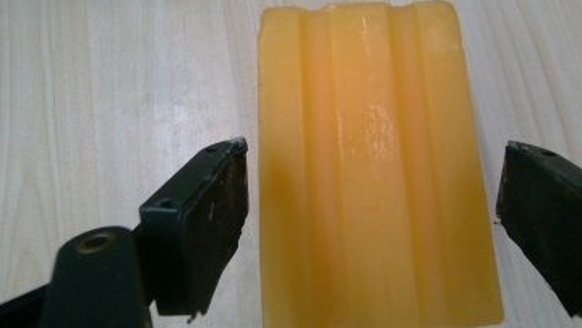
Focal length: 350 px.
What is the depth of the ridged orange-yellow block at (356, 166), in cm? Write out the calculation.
Physical size ≈ 7.0 cm
Edge pixels: (260, 170), (479, 162)
Size in pixels = √((479 − 260)² + (170 − 162)²) = 219 px
Depth = focal length × physical size / size in pixels = 350 × 7.0 / 219 = 11.2 cm
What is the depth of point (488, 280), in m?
0.106
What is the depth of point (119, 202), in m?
0.193
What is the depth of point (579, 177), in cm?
7.4
